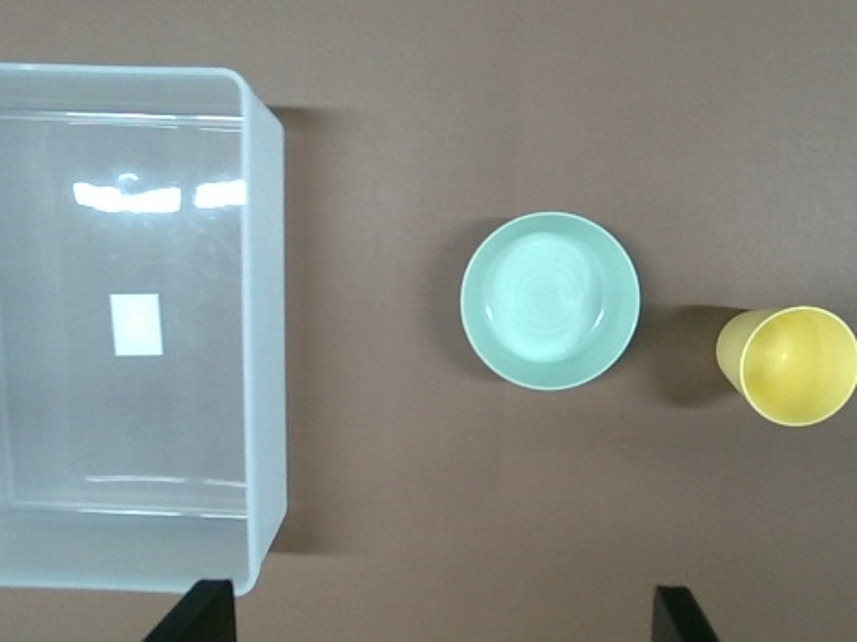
To move the cup toward the middle of the image, do I slide it left or right?
=> left
Would a gripper starting at the right edge of the image have more or less risk of hitting the cup than one at the left edge?
=> more
